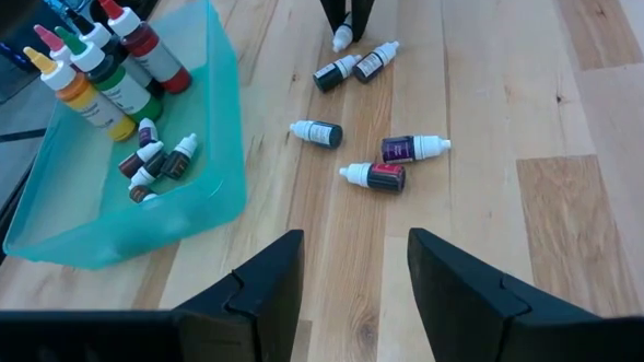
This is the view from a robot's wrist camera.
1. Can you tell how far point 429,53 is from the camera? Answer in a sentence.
I'd estimate 32.0 cm.
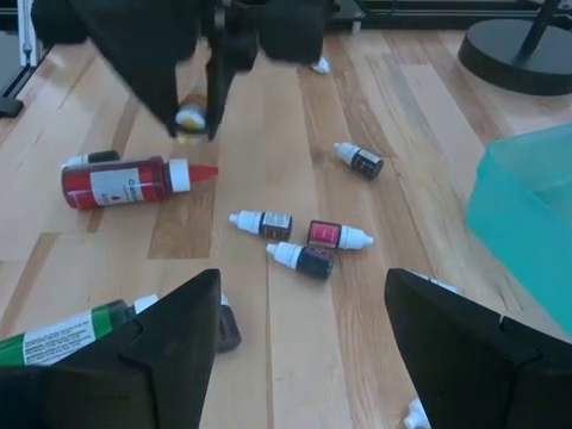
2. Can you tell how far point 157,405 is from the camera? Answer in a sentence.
I'd estimate 6.1 cm.
